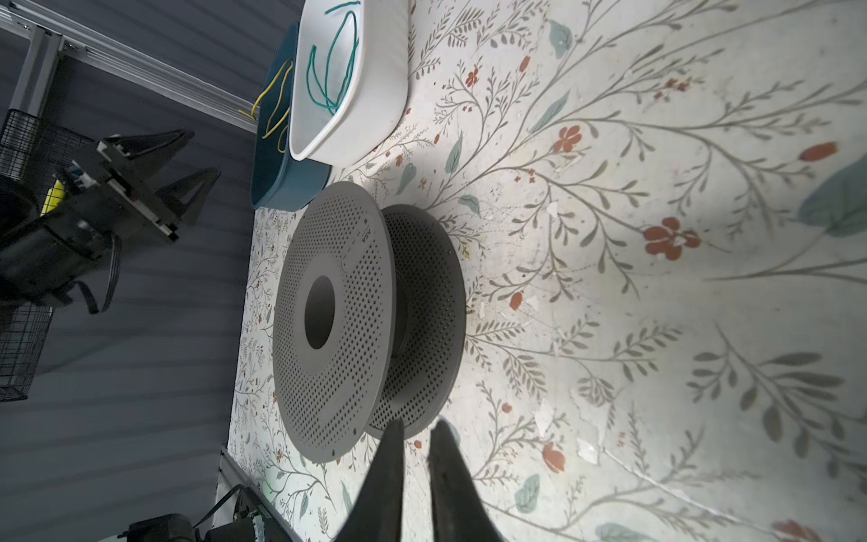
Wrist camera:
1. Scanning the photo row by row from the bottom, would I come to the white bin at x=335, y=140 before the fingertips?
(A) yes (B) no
B
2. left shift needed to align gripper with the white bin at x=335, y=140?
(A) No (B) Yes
B
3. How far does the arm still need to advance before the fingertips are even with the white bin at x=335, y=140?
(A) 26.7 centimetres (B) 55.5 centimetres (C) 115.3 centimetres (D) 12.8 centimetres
A
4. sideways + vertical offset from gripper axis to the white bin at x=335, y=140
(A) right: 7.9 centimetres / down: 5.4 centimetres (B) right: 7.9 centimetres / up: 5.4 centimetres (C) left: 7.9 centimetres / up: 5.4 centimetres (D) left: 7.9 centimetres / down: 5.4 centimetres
C
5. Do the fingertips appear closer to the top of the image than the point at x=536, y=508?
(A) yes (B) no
A
